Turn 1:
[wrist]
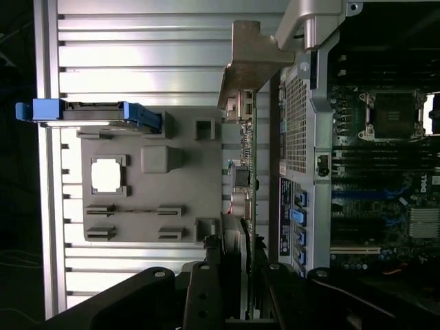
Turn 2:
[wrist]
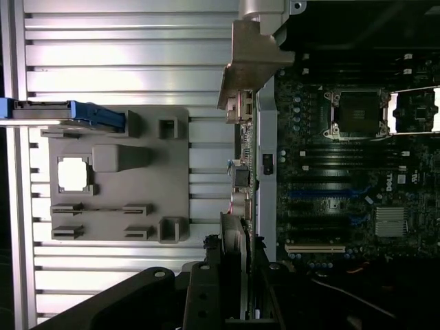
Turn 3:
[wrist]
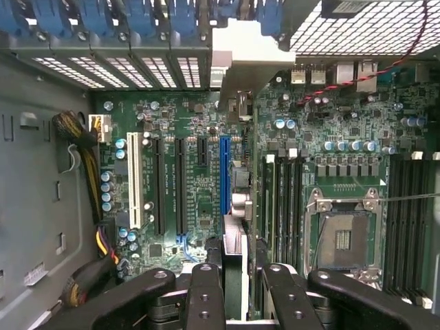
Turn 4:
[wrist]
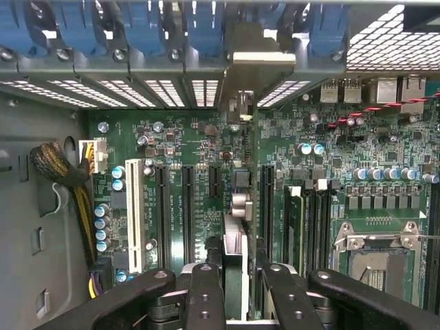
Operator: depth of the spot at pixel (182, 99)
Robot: 0.166 m
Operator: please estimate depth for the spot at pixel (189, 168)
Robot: 0.204 m
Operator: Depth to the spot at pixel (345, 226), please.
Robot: 0.224 m
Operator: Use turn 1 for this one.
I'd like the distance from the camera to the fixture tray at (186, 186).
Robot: 0.422 m
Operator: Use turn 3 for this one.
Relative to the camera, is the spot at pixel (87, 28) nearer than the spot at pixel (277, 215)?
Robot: yes
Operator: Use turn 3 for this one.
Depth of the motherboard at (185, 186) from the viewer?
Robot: 0.253 m
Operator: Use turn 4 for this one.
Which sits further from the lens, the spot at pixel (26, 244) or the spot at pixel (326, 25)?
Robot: the spot at pixel (26, 244)
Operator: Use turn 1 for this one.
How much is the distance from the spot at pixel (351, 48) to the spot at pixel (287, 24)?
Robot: 0.148 m
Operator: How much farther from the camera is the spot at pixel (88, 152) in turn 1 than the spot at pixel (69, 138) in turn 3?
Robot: 0.239 m
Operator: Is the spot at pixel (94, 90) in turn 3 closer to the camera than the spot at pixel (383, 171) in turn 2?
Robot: yes
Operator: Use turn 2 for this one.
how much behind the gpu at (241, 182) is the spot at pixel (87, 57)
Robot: 0.272 m
